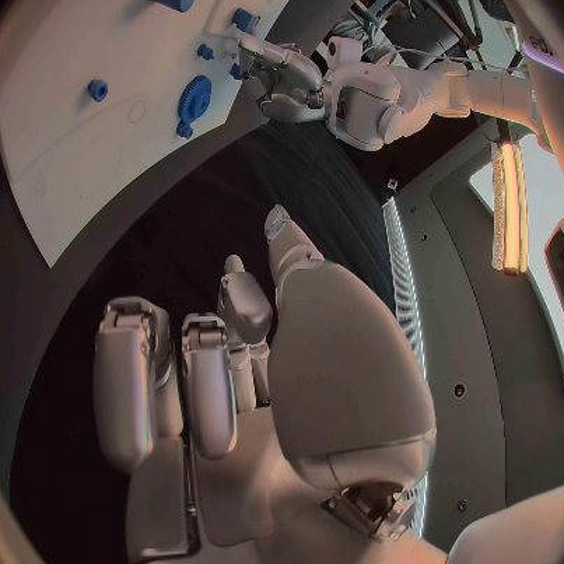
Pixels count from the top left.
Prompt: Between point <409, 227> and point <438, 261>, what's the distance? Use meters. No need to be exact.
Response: around 0.65 m

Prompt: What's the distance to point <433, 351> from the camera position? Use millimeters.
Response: around 1048 mm

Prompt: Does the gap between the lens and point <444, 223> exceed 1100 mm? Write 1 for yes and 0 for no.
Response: 1

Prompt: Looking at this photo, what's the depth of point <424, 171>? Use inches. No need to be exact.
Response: around 84 in

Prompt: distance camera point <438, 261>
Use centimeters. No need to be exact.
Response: around 137 cm

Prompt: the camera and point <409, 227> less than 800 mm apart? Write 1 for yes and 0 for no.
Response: 0

